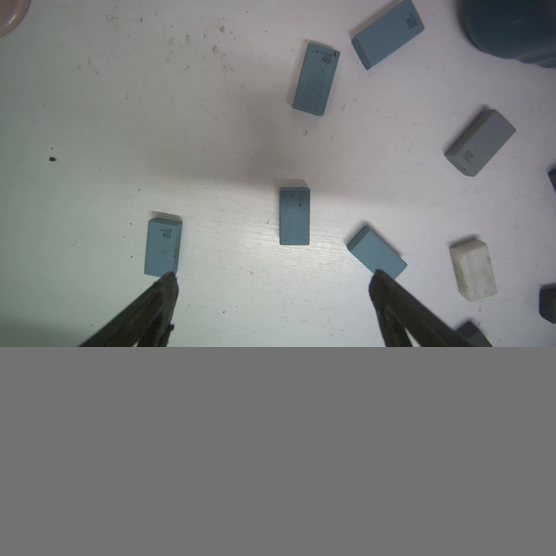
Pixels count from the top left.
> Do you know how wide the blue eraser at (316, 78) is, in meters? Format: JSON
{"estimate_m": 0.024}
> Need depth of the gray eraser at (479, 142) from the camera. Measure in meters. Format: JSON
{"estimate_m": 0.149}
